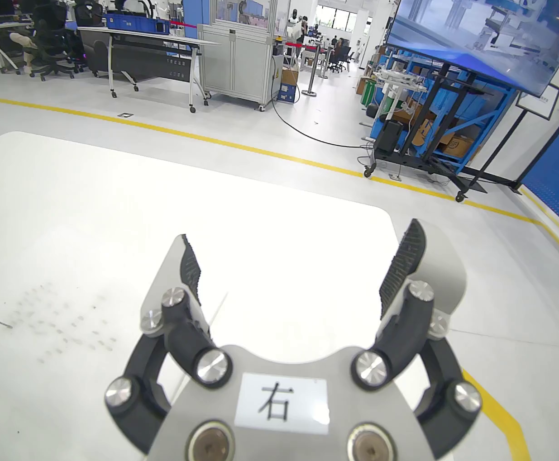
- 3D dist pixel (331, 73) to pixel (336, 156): 4.7 m
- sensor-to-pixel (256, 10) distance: 2.4 m
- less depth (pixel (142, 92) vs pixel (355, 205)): Pixel (355, 205)
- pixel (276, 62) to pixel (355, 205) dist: 3.3 m
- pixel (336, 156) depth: 2.3 m
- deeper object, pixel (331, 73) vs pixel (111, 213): Pixel (331, 73)
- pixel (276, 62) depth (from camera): 2.9 m
